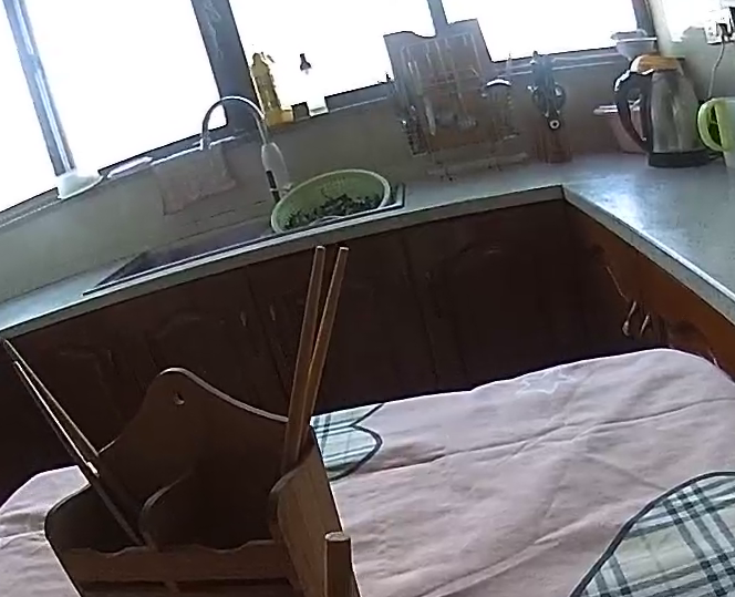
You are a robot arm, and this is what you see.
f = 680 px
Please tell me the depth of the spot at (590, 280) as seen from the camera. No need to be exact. 132 centimeters
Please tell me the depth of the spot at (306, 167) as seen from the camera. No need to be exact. 196 centimeters
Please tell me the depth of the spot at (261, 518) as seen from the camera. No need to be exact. 36 centimeters
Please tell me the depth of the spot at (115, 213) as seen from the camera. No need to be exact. 206 centimeters
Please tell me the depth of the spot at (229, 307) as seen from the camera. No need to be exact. 153 centimeters
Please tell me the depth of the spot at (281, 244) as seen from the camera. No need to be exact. 148 centimeters
